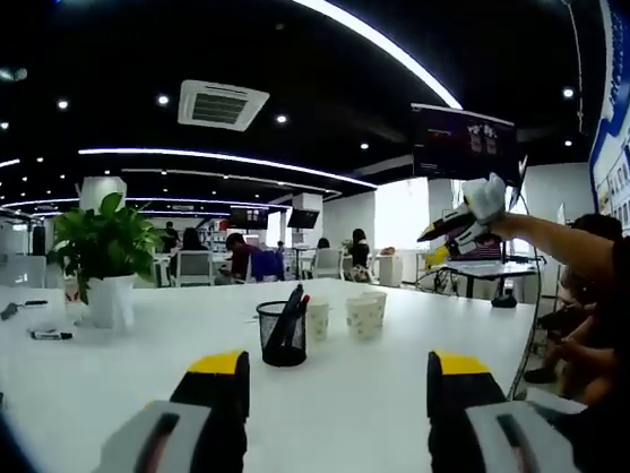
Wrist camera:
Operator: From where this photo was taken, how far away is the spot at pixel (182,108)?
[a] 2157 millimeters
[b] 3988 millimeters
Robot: [a]
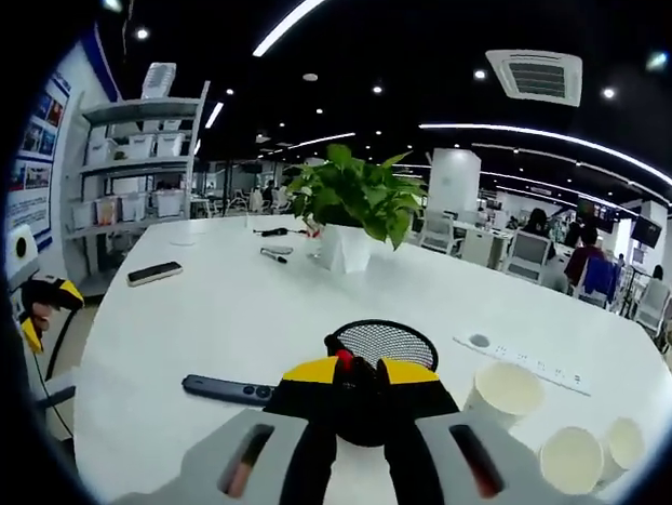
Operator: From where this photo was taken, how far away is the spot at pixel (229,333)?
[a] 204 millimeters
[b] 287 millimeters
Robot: [b]
